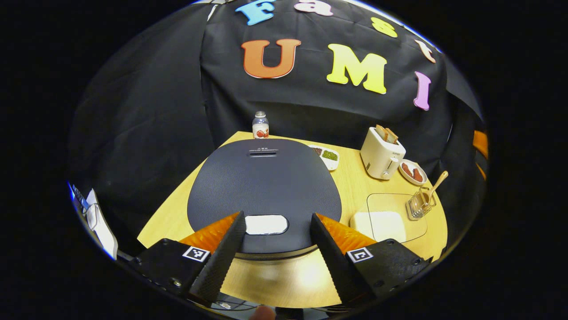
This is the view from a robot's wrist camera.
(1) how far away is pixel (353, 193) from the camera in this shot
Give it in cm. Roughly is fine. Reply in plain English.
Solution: From the lens, pixel (353, 193) is about 40cm away.
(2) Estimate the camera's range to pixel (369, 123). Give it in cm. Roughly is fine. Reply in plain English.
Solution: From the lens, pixel (369, 123) is about 63cm away.
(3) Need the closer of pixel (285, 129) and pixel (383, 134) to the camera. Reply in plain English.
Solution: Of pixel (383, 134) and pixel (285, 129), the one nearer the lens is pixel (383, 134).
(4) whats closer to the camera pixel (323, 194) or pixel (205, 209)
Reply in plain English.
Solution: For pixel (323, 194) versus pixel (205, 209), closer to the camera is pixel (205, 209).
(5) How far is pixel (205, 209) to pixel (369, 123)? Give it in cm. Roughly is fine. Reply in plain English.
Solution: Going straight from pixel (205, 209) to pixel (369, 123) covers 80cm.
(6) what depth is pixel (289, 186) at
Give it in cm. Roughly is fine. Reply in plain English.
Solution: The scene depth at pixel (289, 186) is 19cm.
